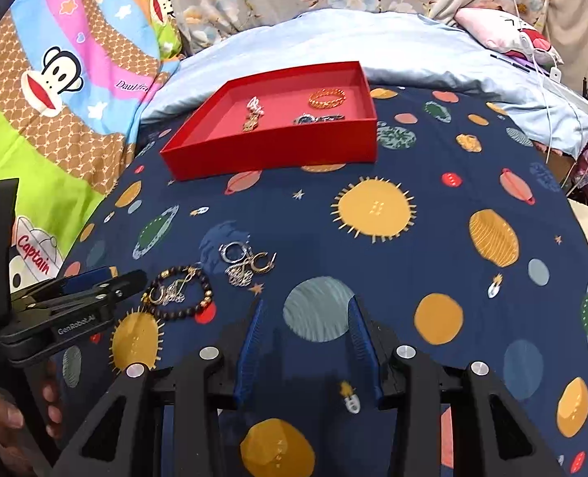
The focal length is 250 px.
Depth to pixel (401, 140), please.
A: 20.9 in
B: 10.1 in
B
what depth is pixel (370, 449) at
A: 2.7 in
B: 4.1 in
B
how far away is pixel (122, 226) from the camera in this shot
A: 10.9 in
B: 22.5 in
A
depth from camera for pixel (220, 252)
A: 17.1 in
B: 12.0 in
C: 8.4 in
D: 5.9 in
C
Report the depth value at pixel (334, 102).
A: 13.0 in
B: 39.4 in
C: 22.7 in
A
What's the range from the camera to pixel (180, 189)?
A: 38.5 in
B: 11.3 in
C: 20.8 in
B
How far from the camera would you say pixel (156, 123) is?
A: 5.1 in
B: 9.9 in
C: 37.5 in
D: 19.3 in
D
